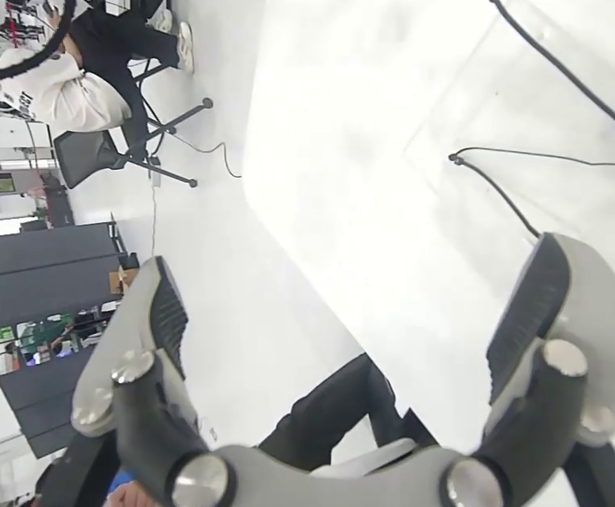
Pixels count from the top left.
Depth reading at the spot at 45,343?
It's about 4001 millimetres away.
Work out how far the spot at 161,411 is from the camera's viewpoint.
76 millimetres.
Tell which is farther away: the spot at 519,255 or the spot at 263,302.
The more distant is the spot at 263,302.
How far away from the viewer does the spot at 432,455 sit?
The depth is 62 millimetres.
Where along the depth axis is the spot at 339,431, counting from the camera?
About 891 millimetres from the camera.
